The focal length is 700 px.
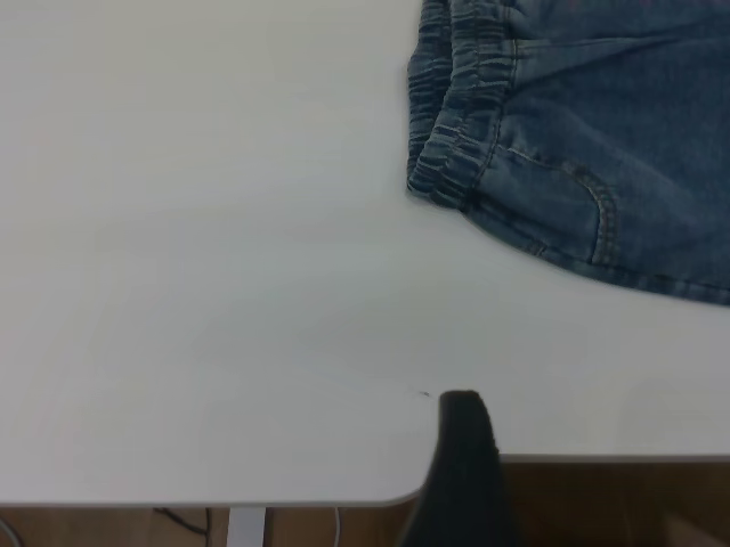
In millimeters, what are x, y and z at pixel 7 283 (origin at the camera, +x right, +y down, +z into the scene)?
(-241, 1, 466)

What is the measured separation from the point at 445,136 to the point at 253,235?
0.145 m

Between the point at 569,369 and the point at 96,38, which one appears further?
the point at 96,38

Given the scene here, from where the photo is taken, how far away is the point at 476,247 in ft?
1.517

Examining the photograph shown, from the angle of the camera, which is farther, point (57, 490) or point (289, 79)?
point (289, 79)

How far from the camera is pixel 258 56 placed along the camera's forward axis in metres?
0.556

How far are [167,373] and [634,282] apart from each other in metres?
0.293

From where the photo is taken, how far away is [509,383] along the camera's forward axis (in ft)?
1.354

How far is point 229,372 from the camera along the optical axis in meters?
0.425

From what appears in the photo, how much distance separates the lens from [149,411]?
41.4 centimetres

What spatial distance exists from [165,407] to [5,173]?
23.4 centimetres

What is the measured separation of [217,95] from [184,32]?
0.073 metres

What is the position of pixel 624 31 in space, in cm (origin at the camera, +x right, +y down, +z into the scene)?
(18.3, -18.3, 51.5)

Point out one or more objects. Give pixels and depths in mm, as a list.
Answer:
- waistband [457, 113]: 475 mm

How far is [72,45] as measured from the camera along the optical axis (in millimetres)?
573

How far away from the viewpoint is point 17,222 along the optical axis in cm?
49.2

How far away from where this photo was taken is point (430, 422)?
0.403 metres
